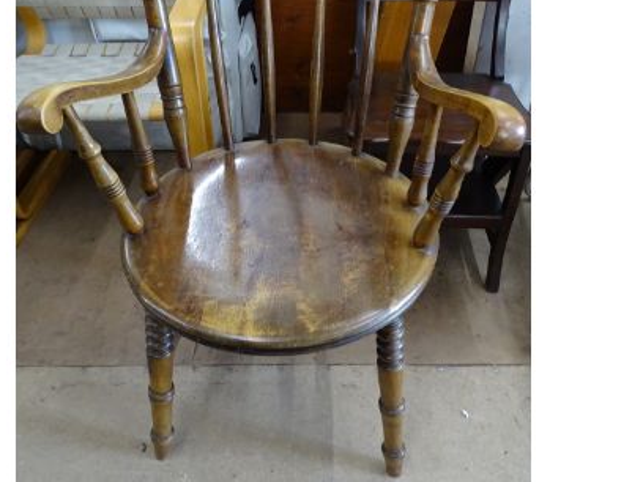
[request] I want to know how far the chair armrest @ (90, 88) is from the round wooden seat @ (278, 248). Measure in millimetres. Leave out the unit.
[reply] 370
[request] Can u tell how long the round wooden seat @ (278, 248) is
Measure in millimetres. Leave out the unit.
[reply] 480
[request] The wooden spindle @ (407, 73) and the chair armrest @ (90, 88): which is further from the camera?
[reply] wooden spindle
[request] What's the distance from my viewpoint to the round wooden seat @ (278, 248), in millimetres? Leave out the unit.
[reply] 1073
